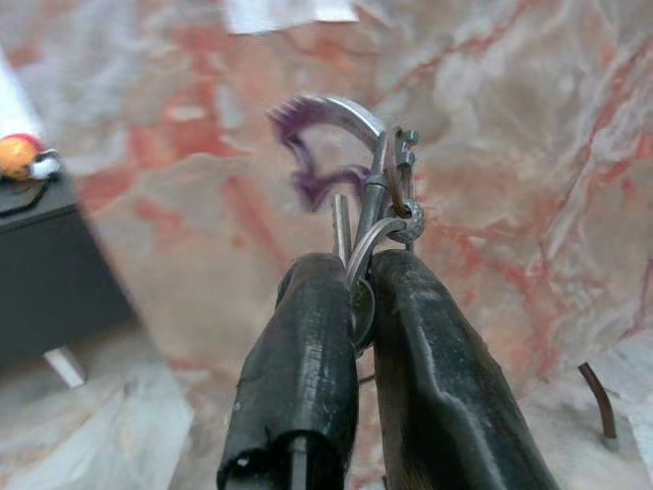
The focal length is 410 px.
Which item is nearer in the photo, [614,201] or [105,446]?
[614,201]

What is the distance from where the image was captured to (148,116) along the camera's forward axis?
29.8 cm

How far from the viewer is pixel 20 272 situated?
884mm

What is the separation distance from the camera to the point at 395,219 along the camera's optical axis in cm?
9.8

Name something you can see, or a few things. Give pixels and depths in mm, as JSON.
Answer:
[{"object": "keys", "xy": [367, 195], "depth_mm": 102}]

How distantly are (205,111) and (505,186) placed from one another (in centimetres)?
33.9

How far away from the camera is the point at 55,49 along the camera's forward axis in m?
0.263

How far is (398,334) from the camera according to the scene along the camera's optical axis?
0.068m

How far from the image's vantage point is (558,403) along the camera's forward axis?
90.3cm

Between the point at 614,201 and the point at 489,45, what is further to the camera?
the point at 614,201

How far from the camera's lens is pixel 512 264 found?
0.528 meters

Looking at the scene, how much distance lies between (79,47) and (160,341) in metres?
0.247

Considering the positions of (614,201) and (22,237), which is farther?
(22,237)

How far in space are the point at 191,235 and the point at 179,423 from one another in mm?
857

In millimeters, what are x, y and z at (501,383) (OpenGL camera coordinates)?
(28, -22, -62)

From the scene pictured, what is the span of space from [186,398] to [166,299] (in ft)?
0.402

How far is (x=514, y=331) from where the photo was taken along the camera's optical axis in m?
0.590

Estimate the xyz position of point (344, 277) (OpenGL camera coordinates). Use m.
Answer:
(0.004, -0.007, -0.078)
